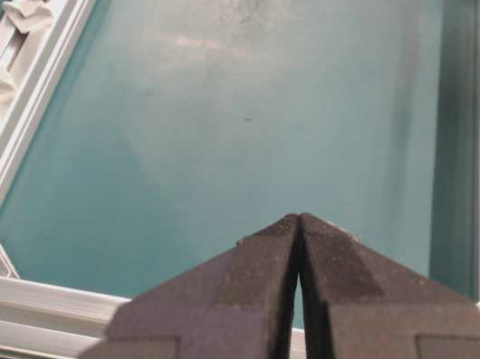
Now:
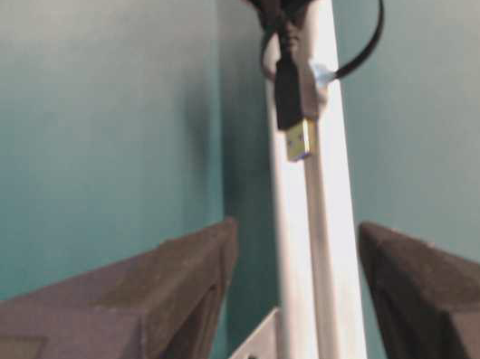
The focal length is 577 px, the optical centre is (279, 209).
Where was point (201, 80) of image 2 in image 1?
[421, 123]
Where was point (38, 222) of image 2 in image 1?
[282, 201]
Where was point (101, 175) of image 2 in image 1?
[336, 177]
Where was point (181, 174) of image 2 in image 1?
[399, 189]
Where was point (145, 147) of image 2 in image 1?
[372, 163]
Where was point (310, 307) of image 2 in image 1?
out of view
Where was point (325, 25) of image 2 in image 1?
out of view
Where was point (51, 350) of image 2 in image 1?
on the gripper
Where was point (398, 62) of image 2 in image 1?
out of view
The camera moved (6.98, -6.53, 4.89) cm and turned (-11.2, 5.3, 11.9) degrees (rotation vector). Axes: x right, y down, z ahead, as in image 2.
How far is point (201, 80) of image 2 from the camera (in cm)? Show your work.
Same point in image 1: (421, 123)
Lens distortion: small
Corrected for the turn = (421, 123) rotated by (11.2, -5.3, -11.9) degrees = (338, -18)
Parallax in x = 338 - 201 = 137 px
Pixels from centre = 338 - 279 = 59 px
Depth = (focal length * move right - pixels from centre * move ahead) / parallax = (577 * 6.98 - 59 * 4.89) / 137 = (4027.46 - 288.51) / 137 = 3738.95 / 137 = 27.3 cm
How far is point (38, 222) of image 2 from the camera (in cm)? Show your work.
Same point in image 1: (282, 201)
Lens distortion: small
Corrected for the turn = (282, 201) rotated by (11.2, -5.3, -11.9) degrees = (215, 92)
Parallax in x = 215 - 38 = 177 px
Pixels from centre = 215 - 279 = -64 px
Depth = (focal length * move right - pixels from centre * move ahead) / parallax = (577 * 6.98 - (-64) * 4.89) / 177 = (4027.46 - (-312.96)) / 177 = 4340.42 / 177 = 24.5 cm
